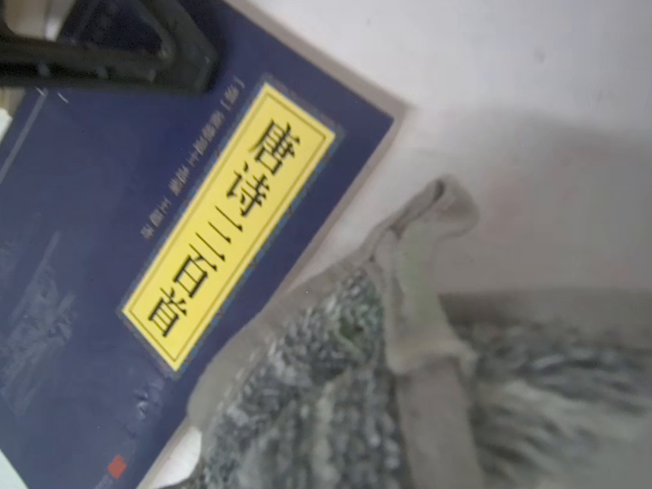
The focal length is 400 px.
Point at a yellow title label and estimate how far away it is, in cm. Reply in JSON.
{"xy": [277, 146], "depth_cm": 13.6}
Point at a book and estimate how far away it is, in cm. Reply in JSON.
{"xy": [149, 208], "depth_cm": 15.2}
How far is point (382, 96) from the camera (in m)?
0.13
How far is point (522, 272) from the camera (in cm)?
11.7
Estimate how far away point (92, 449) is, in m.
0.16
